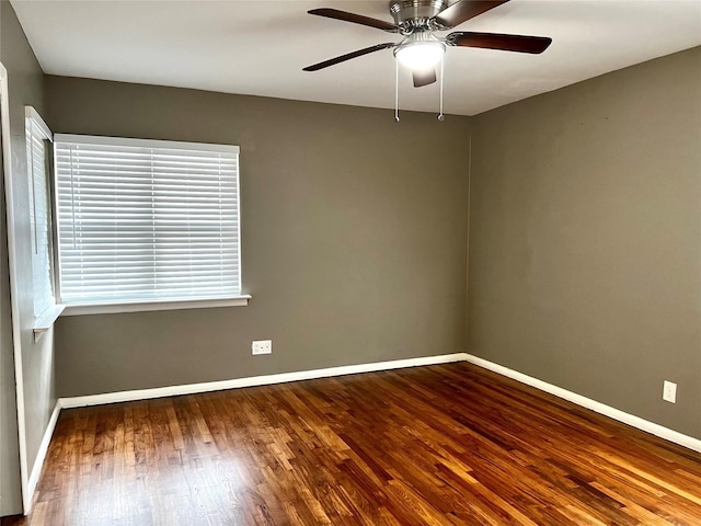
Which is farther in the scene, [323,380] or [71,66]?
[323,380]

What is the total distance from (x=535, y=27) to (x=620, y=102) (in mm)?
1148

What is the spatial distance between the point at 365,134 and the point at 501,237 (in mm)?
1540

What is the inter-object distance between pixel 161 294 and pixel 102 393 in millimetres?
851

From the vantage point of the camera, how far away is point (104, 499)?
2.49m

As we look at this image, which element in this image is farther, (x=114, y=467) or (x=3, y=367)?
(x=114, y=467)

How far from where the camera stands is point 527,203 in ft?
13.9

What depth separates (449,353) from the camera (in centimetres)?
499

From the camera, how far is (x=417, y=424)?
3416 millimetres

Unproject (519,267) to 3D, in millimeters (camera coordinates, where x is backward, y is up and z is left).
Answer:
(-4355, -43, -1470)

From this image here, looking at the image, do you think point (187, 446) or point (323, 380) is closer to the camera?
point (187, 446)

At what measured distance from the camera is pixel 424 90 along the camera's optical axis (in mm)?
3910

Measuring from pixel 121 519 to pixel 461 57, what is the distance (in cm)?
315

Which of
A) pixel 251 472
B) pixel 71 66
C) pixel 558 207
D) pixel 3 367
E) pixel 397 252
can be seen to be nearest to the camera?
pixel 3 367

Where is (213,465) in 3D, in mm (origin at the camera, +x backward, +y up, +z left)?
(-2838, -1143, 778)

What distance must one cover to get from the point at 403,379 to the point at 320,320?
2.94ft

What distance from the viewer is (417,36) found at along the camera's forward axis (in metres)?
2.39

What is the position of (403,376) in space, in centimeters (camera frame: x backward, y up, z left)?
(-450, -102, -48)

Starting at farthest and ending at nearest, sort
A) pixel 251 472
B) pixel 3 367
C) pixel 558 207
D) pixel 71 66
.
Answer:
pixel 558 207 > pixel 71 66 > pixel 251 472 > pixel 3 367

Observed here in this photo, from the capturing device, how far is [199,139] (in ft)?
13.0

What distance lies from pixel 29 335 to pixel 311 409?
6.21 ft

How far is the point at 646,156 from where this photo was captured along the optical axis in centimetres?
326

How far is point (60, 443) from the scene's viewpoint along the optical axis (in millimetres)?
3105
